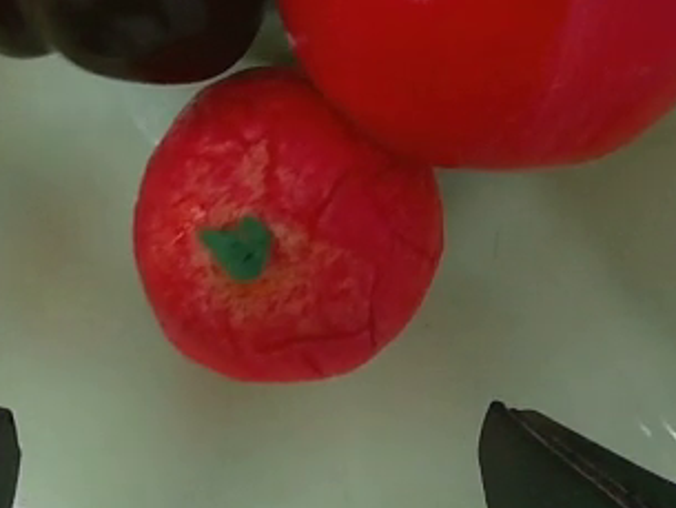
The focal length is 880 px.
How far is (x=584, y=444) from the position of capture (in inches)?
4.71

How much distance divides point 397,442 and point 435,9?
10.7 centimetres

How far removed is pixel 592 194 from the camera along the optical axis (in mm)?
199

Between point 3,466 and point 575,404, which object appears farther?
point 575,404

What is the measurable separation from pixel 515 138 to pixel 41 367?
117 mm

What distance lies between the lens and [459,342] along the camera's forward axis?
0.681 feet

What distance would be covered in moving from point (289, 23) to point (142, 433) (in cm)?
10.0

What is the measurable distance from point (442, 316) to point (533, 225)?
0.097 feet

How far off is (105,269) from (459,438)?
3.65 inches

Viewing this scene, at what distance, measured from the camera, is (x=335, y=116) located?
0.509ft

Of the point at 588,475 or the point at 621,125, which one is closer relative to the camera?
the point at 588,475

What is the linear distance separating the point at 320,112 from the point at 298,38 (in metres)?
0.013

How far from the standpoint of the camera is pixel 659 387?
0.183 meters

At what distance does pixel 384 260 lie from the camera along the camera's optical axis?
6.27 inches

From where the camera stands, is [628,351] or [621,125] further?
[628,351]

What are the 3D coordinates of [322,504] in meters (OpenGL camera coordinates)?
(-0.004, -0.058, -0.200)

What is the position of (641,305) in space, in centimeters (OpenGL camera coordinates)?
(6.3, -1.1, -18.8)

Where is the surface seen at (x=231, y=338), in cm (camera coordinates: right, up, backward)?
(-2.0, -1.6, -16.0)

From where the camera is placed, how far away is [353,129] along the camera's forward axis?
0.155 metres

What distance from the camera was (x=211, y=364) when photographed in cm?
16.7

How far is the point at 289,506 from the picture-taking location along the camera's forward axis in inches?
7.88

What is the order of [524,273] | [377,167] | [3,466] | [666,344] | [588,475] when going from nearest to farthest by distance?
[588,475], [3,466], [377,167], [666,344], [524,273]

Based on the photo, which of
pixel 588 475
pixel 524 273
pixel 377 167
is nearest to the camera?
pixel 588 475
